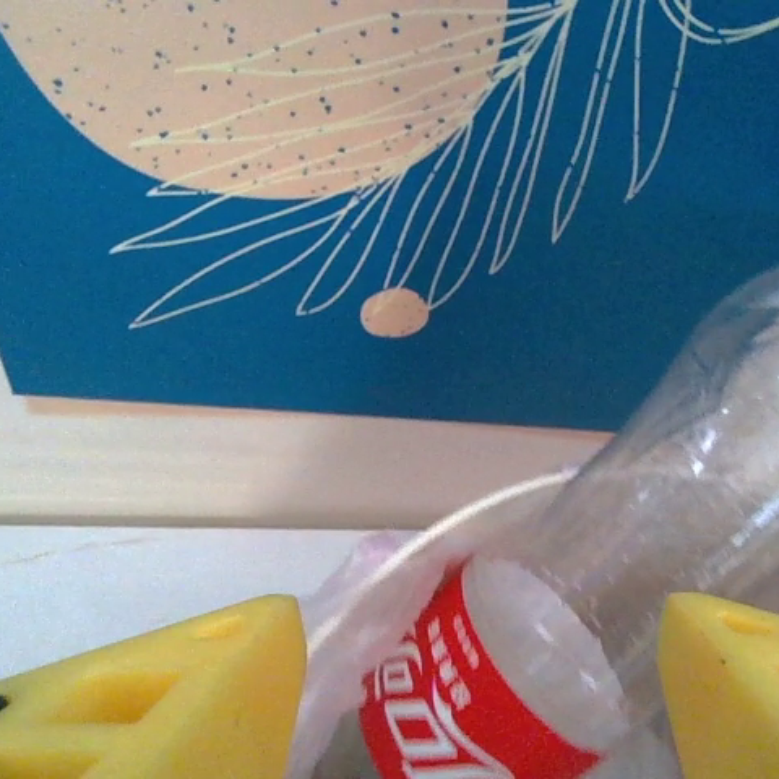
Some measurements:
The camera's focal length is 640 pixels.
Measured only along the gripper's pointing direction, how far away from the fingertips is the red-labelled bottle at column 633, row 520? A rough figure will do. Around 5 centimeters.
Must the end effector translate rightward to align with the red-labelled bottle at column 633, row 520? Yes.
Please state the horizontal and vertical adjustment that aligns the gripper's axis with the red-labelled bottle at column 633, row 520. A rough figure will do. Right: 4 centimeters and down: 2 centimeters.
